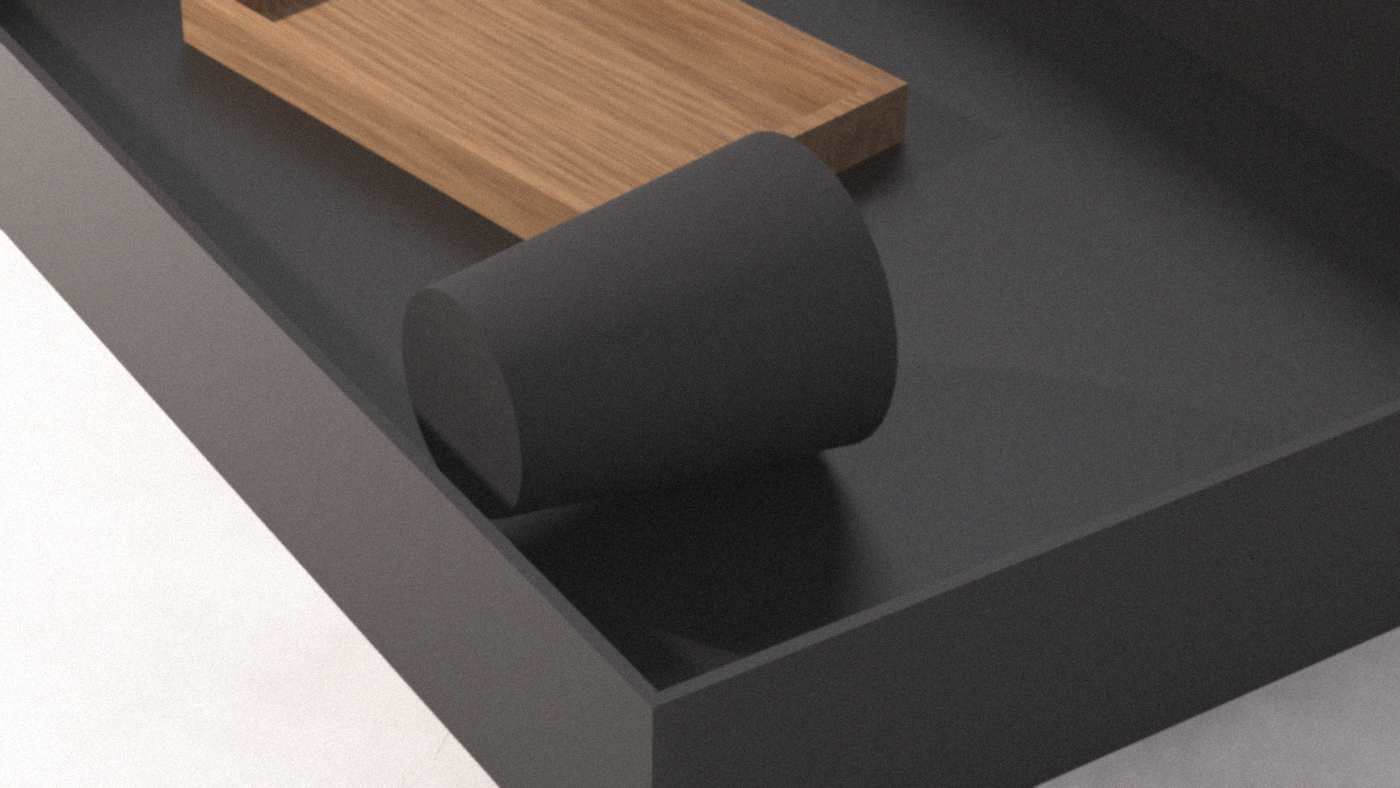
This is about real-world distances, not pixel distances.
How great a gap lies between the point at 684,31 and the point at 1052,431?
25.6 cm

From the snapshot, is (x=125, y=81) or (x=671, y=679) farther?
(x=125, y=81)

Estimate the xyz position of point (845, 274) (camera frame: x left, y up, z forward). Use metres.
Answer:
(-0.039, 0.032, 0.878)

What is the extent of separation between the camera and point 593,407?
0.85 meters

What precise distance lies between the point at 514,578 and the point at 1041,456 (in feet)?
0.71

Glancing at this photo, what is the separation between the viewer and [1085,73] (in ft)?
3.69

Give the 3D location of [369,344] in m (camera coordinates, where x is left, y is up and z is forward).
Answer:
(0.098, 0.015, 0.979)

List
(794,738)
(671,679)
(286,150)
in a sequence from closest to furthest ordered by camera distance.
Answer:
1. (794,738)
2. (671,679)
3. (286,150)

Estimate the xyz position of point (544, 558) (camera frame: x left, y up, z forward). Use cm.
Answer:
(4.2, -4.5, 89.3)

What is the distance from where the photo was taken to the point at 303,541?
0.89m

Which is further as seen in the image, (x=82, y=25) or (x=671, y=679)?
(x=82, y=25)

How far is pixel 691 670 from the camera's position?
0.85 meters

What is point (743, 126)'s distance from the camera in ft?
3.56

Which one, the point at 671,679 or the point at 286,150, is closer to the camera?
the point at 671,679

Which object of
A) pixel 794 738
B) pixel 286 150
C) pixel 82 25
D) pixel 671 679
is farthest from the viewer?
pixel 82 25

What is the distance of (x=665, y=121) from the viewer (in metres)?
1.09

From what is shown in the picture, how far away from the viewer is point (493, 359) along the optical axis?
2.775 ft

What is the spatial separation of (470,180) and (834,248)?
0.20m

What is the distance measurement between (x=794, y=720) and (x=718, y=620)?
0.380 feet

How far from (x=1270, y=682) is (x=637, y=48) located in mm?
374

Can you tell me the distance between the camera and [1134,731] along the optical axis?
32.89 inches

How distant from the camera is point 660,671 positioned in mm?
854

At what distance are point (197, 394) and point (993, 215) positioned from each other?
271 mm
